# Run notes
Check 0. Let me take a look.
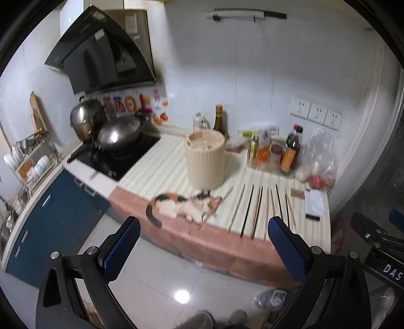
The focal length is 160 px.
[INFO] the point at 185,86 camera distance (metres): 0.700
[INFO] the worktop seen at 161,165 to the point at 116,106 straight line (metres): 0.703
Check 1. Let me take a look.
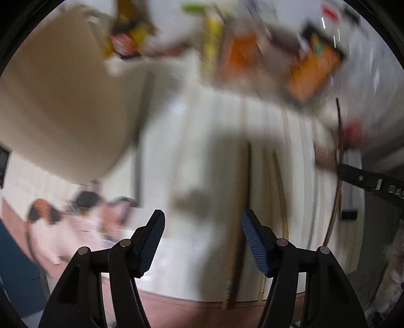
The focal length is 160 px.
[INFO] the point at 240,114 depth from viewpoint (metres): 0.232
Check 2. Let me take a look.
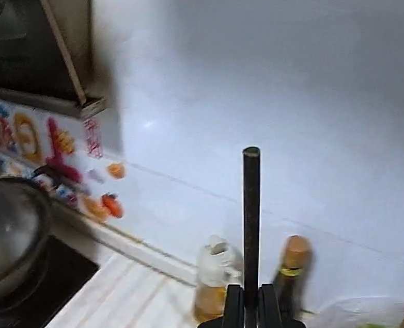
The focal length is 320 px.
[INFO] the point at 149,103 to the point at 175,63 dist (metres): 0.078
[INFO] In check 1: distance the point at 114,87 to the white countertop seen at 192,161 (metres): 0.138
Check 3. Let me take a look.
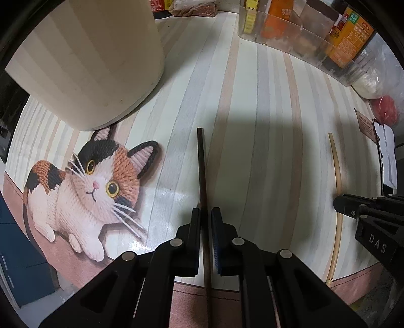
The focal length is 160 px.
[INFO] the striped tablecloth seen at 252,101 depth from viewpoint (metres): 0.148
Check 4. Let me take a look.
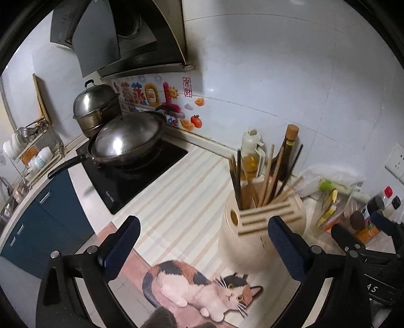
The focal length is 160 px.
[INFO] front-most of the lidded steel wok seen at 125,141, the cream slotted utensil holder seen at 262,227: cream slotted utensil holder
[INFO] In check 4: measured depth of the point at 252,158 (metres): 0.449
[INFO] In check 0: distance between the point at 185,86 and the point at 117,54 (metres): 0.417
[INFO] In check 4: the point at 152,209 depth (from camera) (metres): 0.464
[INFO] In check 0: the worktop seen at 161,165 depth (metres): 0.751
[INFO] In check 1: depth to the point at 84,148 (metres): 0.123
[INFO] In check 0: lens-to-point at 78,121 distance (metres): 0.737
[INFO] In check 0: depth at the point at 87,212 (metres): 1.150
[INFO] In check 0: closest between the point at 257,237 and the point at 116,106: point at 257,237
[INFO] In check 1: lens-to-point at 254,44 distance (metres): 0.180
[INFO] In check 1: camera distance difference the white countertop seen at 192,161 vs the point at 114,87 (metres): 0.066
